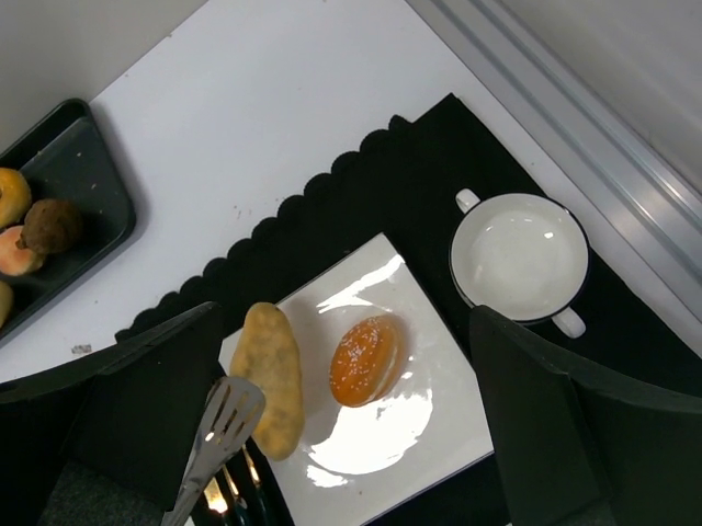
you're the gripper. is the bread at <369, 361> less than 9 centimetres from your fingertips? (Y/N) N
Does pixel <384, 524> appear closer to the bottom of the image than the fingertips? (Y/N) Y
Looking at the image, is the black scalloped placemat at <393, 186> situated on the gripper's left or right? right
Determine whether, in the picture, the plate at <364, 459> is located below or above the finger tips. below
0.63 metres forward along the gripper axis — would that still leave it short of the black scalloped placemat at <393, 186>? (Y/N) N
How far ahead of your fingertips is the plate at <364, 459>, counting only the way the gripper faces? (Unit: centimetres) 2.9
